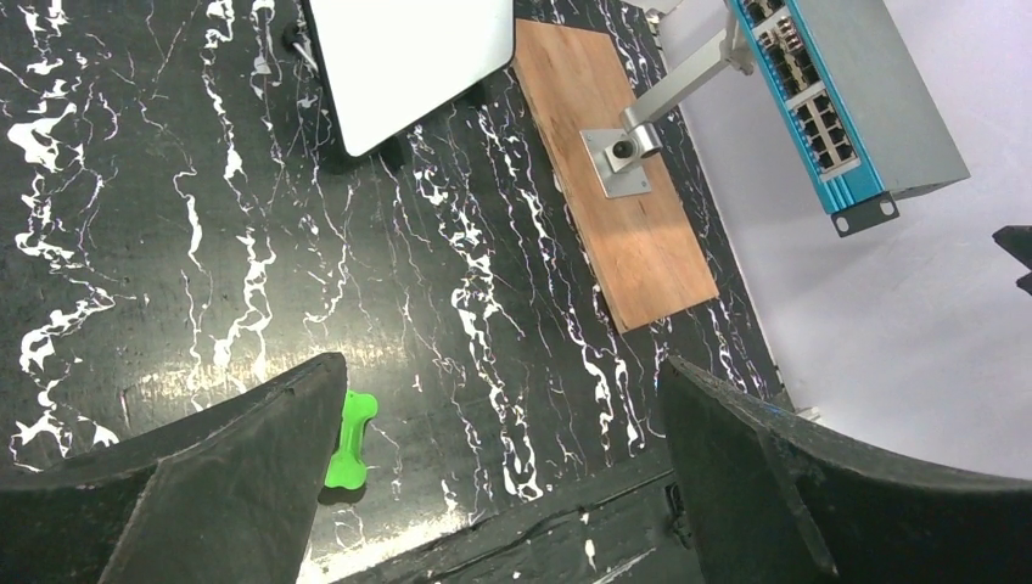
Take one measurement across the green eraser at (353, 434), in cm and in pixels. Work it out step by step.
Physical size ~ 7.0 cm
Edges: (344, 487), (361, 394)
Size in pixels = sqrt((361 - 344)**2 + (487 - 394)**2) = 95 px
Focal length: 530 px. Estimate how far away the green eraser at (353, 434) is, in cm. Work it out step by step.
Distance from the camera = focal length * physical size / size in pixels = 530 * 7.0 / 95 = 39.1 cm
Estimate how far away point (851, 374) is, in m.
0.786
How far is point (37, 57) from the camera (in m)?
0.383
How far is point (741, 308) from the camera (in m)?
0.818
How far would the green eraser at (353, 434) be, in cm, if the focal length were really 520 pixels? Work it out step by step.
Distance from the camera = focal length * physical size / size in pixels = 520 * 7.0 / 95 = 38.3 cm
